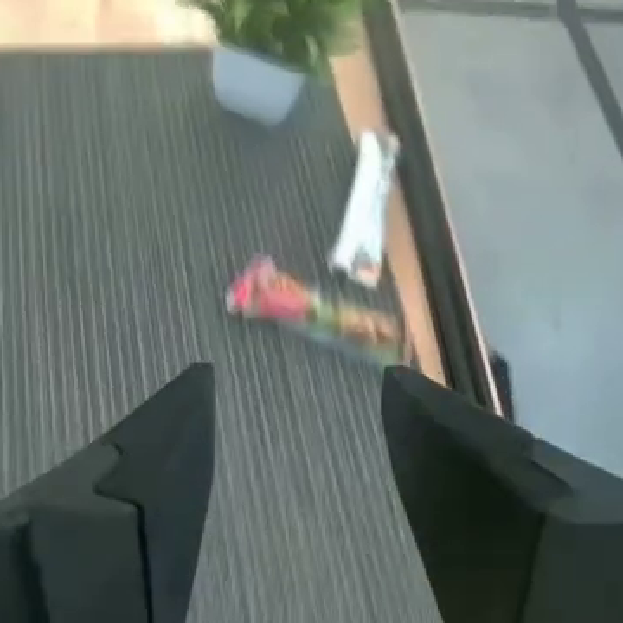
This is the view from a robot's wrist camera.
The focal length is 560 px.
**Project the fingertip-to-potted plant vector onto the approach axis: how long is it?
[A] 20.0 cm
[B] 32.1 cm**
B

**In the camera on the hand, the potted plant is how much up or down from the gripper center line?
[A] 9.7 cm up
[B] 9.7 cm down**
A

